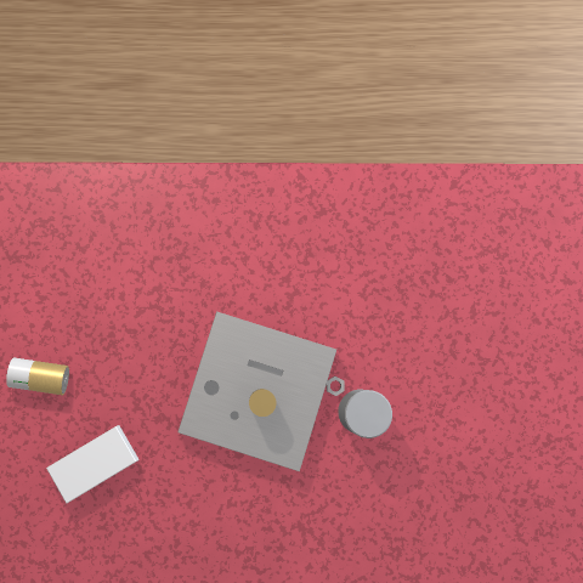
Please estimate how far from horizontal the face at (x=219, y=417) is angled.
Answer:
0°
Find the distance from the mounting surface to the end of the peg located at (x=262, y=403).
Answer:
42 mm
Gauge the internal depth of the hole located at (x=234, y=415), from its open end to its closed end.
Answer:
13 mm
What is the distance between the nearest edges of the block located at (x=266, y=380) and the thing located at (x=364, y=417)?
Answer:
23 mm
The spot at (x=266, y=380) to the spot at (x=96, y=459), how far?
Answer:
204 mm
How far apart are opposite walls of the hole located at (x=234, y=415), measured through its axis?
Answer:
10 mm
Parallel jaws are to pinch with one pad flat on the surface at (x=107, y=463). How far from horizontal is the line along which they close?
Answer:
90°
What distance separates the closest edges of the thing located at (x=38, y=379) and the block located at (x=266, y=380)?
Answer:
134 mm
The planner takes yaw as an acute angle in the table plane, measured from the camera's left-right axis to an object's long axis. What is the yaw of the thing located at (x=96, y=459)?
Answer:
31°
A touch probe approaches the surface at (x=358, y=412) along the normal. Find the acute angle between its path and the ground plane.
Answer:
90°
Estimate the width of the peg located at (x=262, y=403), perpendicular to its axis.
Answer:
28 mm
